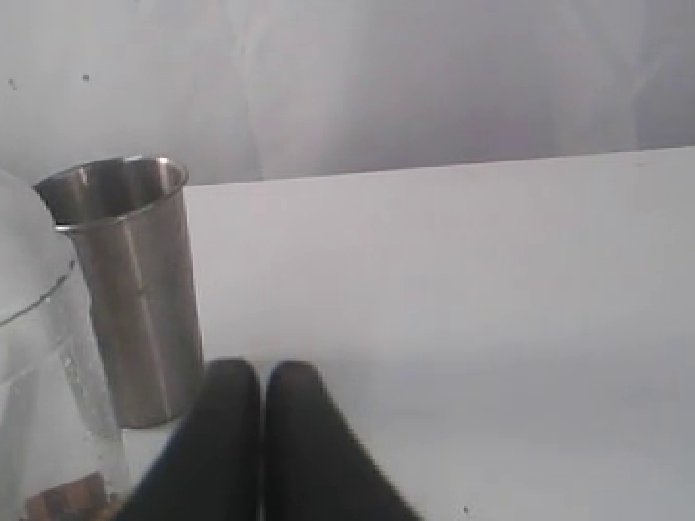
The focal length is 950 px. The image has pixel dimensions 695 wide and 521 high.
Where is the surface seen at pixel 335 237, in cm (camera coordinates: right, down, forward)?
(-0.7, -1.4, 58.6)

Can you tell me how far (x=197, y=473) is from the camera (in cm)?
8.9

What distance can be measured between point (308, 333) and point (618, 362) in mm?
145

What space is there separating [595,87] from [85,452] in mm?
495

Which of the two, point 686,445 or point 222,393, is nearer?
point 222,393

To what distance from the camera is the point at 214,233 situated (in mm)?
621

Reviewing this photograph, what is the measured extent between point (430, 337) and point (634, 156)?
0.260 metres

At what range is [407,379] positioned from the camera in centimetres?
42.6

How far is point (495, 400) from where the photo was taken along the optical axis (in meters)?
0.403

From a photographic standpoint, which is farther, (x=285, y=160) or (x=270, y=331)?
(x=285, y=160)

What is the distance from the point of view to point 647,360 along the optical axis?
417mm

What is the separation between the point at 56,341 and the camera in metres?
0.276

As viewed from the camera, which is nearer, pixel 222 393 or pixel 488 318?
pixel 222 393

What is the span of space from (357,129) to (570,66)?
157mm

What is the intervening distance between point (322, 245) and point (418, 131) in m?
0.173

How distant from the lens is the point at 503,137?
0.701 meters

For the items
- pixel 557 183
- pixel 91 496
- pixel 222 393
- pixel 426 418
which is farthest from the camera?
pixel 557 183

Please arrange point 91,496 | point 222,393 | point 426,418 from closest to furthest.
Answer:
point 222,393
point 91,496
point 426,418

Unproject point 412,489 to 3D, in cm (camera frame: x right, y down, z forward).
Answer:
(2.3, 8.3, 35.8)

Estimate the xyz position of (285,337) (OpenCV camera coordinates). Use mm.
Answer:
(-31, 38, 475)

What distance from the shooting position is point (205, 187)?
71.5 centimetres

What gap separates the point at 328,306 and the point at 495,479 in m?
0.166

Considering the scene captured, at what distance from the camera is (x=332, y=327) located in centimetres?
47.7
